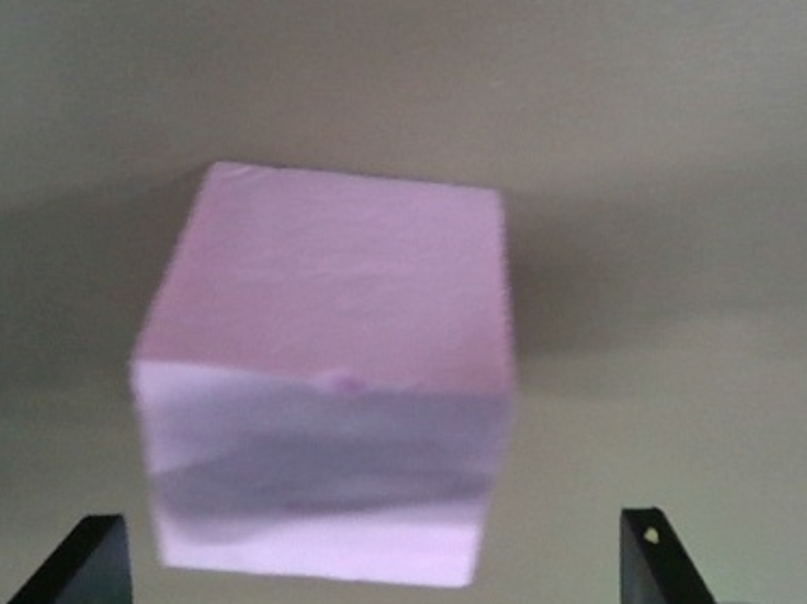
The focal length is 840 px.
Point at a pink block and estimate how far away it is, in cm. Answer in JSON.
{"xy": [324, 365], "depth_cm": 13.8}
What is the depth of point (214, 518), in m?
0.155
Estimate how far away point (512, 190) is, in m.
0.181
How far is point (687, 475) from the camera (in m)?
0.239
